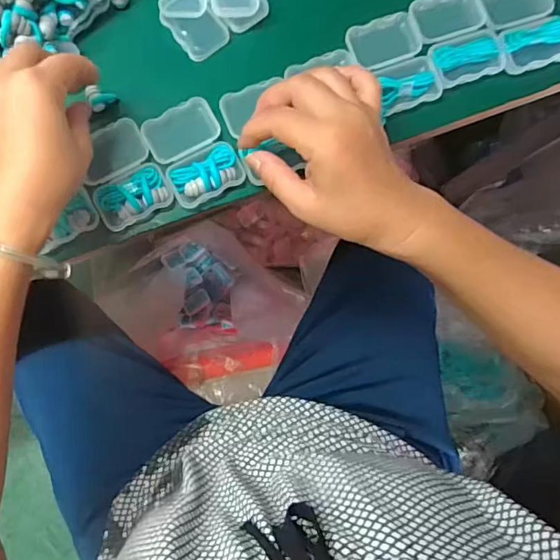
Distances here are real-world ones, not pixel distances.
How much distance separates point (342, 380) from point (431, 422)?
0.09 meters

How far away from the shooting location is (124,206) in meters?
0.34

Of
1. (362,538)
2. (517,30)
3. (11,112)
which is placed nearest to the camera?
(11,112)

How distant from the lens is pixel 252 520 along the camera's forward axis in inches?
12.00

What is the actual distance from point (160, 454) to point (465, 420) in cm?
75.4

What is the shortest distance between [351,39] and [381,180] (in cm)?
16.4

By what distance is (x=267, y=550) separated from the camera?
0.28 meters

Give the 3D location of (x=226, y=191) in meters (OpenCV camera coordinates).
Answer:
(-0.044, -0.066, 0.366)

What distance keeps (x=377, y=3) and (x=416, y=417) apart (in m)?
0.38

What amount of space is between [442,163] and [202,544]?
101.6 centimetres

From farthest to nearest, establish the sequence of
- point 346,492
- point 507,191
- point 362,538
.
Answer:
point 507,191, point 346,492, point 362,538

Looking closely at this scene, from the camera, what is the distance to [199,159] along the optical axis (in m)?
0.36

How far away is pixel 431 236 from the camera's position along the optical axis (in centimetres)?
32.3

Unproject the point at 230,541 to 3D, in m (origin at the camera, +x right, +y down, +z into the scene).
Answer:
(-0.032, 0.162, 0.289)

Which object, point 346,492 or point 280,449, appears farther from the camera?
point 280,449

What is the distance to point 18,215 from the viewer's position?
24.4 centimetres

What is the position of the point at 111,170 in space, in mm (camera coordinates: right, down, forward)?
(-128, -82, 346)

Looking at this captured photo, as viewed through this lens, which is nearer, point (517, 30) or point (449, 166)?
point (517, 30)

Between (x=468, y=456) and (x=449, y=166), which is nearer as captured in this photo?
(x=468, y=456)

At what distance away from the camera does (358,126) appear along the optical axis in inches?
12.18

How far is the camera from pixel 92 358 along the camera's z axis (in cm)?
48.5

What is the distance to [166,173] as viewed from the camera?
0.35 meters

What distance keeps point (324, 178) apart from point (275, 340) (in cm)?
34.5
